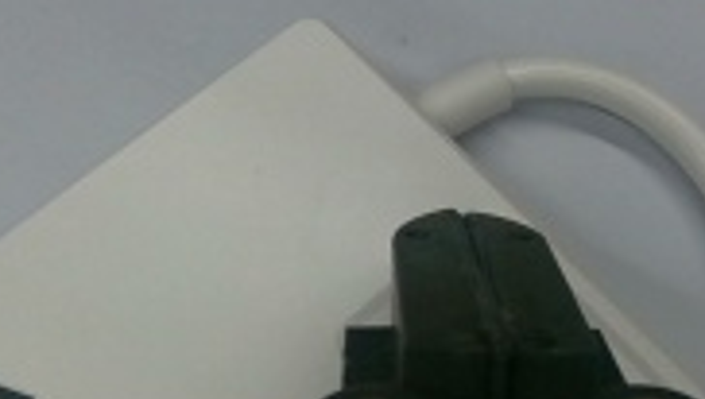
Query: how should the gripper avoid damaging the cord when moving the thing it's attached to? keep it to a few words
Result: grip the body, don't yank the cord
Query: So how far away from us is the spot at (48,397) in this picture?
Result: Approx. 11 cm.
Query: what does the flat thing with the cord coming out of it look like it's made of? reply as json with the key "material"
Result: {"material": "plastic"}
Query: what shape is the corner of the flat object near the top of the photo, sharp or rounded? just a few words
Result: slightly rounded
